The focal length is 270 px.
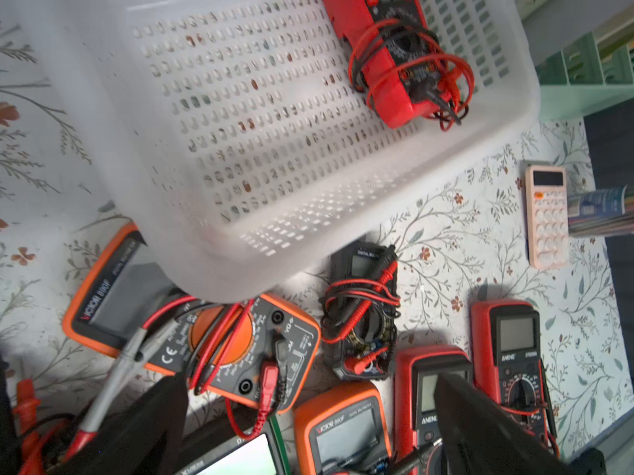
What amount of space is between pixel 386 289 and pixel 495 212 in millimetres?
236

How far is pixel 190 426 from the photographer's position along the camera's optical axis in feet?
0.702

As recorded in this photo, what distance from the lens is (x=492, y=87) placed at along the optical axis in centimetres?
27.2

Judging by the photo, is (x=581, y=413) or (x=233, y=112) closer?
(x=233, y=112)

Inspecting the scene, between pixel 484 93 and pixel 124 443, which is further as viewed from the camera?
pixel 484 93

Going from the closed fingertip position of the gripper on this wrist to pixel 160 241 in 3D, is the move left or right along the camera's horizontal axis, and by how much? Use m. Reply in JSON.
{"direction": "left", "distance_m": 0.071}

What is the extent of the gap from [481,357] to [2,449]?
41.7cm

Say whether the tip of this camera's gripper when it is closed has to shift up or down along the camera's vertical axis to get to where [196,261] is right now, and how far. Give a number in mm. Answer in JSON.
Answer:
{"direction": "up", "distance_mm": 39}

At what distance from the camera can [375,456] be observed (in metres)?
0.234

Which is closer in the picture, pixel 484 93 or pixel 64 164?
pixel 64 164

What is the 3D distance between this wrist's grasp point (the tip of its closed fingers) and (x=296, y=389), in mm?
135

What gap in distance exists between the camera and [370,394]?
0.236m

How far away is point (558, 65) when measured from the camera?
31.1cm

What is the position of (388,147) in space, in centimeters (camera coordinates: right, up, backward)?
(8.1, 9.6, -30.6)

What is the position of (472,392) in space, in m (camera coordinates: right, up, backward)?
(0.047, -0.044, -0.083)

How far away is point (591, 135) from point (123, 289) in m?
0.742

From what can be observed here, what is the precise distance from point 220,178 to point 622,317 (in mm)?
722

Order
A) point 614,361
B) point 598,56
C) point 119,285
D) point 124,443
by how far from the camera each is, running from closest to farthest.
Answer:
1. point 124,443
2. point 119,285
3. point 598,56
4. point 614,361

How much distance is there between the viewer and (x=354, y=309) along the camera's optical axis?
23.4cm

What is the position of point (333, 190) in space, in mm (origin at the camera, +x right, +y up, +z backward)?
(16, 44, -268)

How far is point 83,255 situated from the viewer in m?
0.193

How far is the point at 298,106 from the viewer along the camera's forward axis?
0.873 ft

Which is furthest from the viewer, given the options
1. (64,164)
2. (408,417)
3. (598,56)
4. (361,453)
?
(598,56)

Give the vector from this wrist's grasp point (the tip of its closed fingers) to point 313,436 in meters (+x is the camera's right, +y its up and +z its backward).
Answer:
(0.000, -0.097, -0.117)

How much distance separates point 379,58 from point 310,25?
8.7 cm

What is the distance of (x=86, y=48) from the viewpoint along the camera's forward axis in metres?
0.120

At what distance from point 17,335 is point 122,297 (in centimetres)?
8.4
